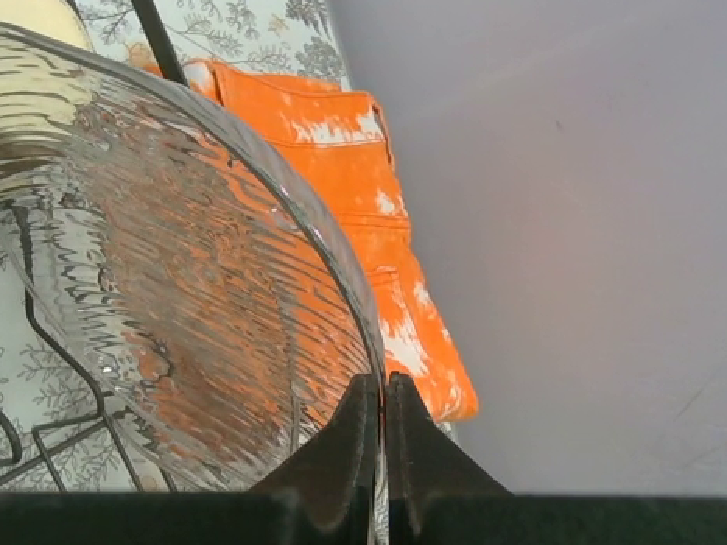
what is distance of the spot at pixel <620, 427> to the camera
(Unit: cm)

50.8 cm

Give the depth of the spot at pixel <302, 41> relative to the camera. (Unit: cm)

51.2 cm

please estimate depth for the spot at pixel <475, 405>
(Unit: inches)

19.1 in

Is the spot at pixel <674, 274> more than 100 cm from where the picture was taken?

no

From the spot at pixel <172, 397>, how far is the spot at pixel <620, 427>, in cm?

42.8 cm

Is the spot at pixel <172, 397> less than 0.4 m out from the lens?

yes

